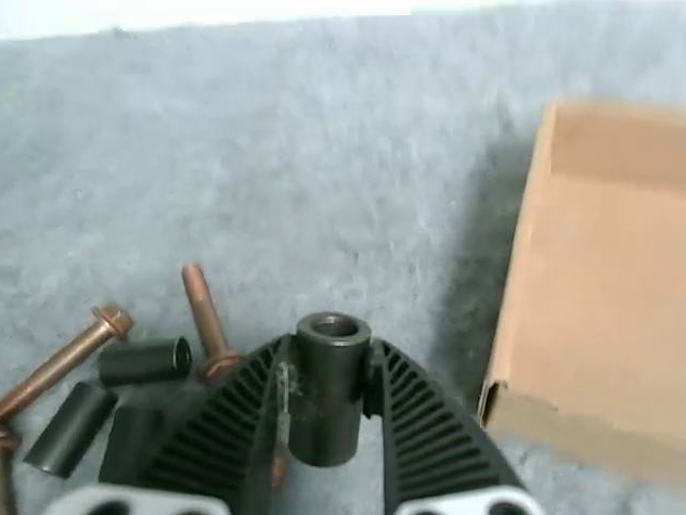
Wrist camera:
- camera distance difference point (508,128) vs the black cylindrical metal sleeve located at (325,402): 6.7 inches
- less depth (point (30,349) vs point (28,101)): point (30,349)
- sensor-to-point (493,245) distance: 9.4 inches
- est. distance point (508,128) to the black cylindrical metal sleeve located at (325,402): 9.0 inches
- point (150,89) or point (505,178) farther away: point (150,89)
